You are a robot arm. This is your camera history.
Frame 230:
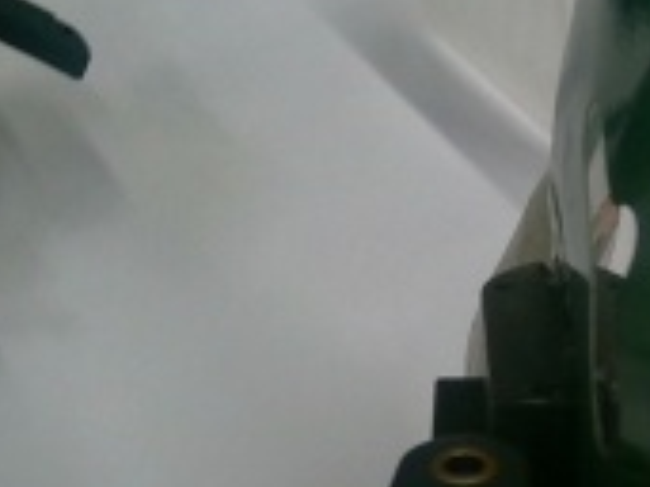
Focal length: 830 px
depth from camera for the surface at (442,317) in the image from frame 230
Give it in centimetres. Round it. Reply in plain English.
The depth of the surface at (442,317) in the image from frame 230 is 29 centimetres.

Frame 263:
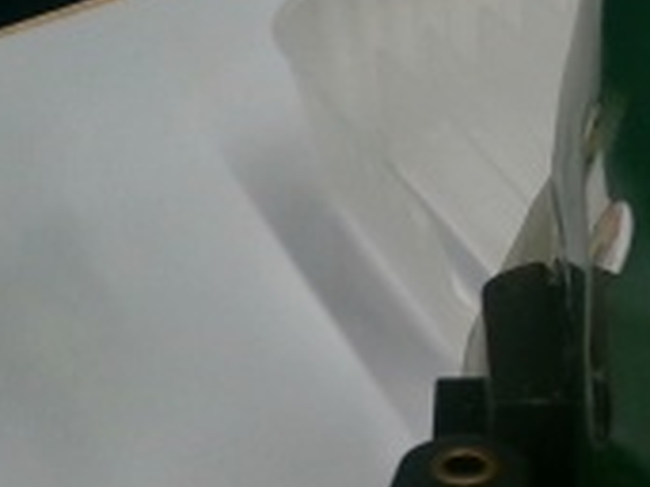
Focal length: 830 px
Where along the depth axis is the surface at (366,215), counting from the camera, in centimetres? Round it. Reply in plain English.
The surface at (366,215) lies at roughly 34 centimetres from the camera.

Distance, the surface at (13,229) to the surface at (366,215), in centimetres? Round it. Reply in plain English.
The estimated distance from the surface at (366,215) to the surface at (13,229) is 16 centimetres.

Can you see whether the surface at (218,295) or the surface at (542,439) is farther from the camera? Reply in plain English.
Between the surface at (218,295) and the surface at (542,439), the greater distance from the camera belongs to the surface at (218,295).

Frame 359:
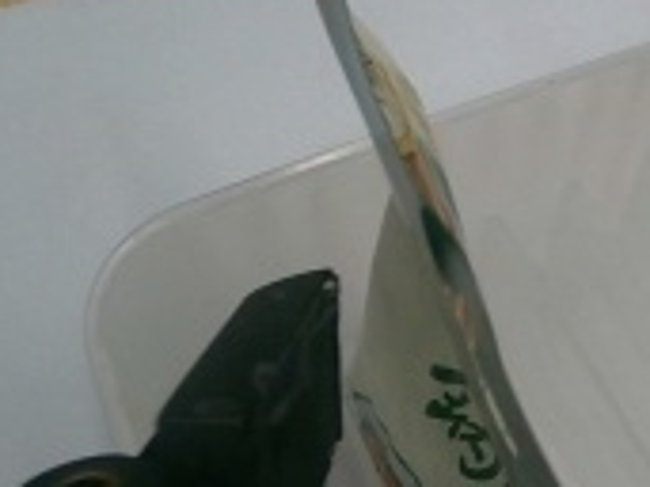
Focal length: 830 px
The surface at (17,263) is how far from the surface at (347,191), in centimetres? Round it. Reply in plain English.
The distance of the surface at (347,191) from the surface at (17,263) is about 14 centimetres.

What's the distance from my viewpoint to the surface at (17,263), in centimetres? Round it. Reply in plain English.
The distance from the camera to the surface at (17,263) comes out to 28 centimetres.

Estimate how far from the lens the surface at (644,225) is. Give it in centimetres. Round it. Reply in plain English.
From the lens, the surface at (644,225) is about 24 centimetres away.

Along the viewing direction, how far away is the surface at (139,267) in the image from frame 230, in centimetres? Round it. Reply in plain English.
The camera depth at the surface at (139,267) in the image from frame 230 is 34 centimetres.

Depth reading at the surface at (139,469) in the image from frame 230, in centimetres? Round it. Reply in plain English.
The estimated depth of the surface at (139,469) in the image from frame 230 from the camera is 28 centimetres.

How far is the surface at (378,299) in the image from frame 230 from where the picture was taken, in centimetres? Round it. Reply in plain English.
The distance from the camera to the surface at (378,299) in the image from frame 230 comes out to 31 centimetres.

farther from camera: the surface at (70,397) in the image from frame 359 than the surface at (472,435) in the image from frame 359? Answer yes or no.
yes

